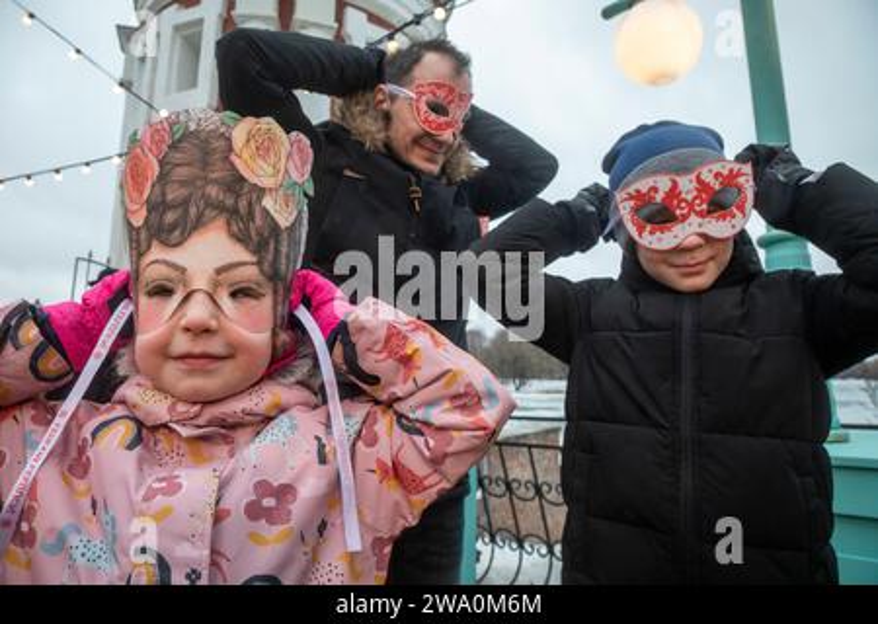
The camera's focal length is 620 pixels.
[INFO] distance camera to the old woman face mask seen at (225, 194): 65.2 centimetres
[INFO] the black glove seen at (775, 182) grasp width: 8.1 centimetres
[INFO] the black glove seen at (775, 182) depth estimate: 85.2 centimetres
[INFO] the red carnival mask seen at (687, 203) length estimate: 17.7 centimetres
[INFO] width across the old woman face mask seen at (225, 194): 19.0 centimetres
